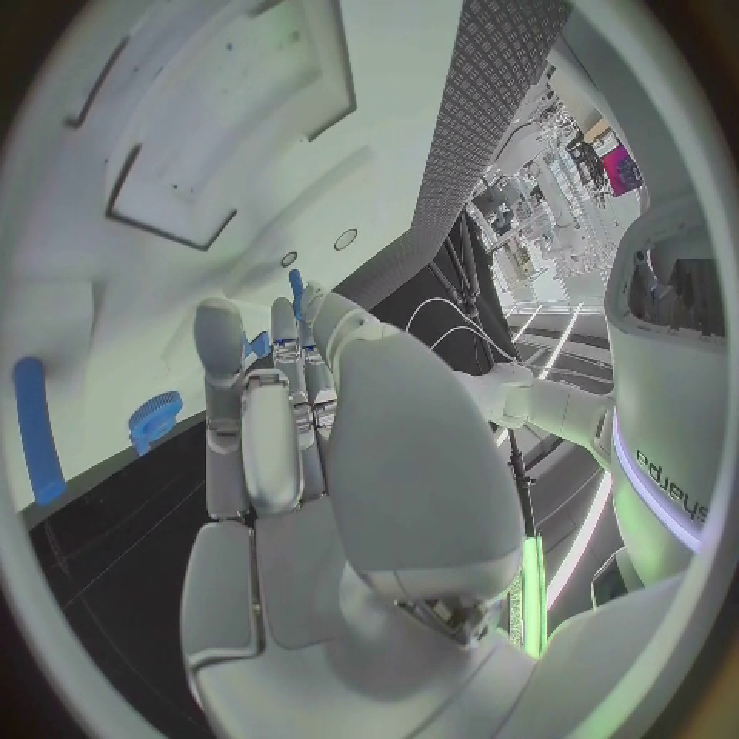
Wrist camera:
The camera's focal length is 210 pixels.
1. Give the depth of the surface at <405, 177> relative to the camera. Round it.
13 cm.
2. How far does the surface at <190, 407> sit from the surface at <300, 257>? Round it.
23 cm.
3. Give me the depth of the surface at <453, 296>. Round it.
61 cm.
